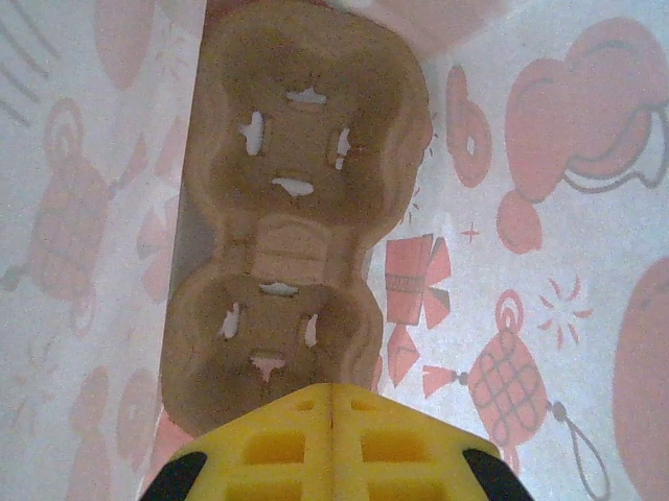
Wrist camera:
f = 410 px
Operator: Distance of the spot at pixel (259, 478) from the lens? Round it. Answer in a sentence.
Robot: From where the picture was taken, the spot at pixel (259, 478) is about 6 cm away.
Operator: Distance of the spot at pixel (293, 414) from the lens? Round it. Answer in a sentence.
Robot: From where the picture was taken, the spot at pixel (293, 414) is about 8 cm away.
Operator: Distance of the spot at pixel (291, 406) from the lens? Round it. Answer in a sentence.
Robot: From where the picture was taken, the spot at pixel (291, 406) is about 8 cm away.
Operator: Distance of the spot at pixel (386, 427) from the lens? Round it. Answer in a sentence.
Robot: From where the picture was taken, the spot at pixel (386, 427) is about 7 cm away.
